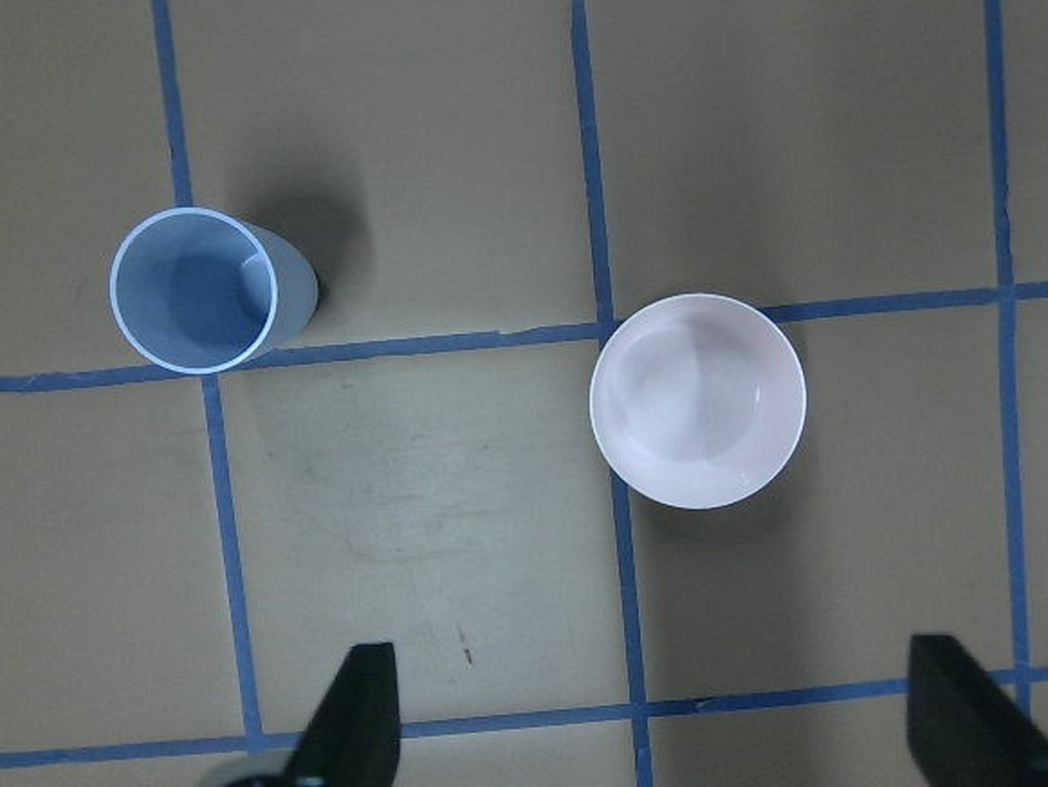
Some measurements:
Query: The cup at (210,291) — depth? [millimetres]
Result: roughly 478mm
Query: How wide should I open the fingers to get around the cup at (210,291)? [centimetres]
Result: roughly 9.7cm
